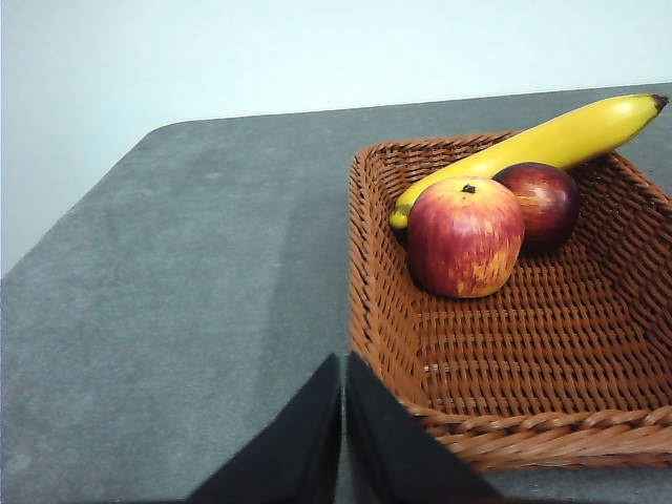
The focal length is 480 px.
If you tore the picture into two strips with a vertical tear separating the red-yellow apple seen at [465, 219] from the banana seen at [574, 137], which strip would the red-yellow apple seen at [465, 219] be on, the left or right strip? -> Left
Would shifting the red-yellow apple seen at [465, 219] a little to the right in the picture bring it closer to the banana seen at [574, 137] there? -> Yes
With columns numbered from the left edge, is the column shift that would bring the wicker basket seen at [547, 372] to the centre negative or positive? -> Negative
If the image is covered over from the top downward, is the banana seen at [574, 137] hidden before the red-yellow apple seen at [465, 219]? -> Yes
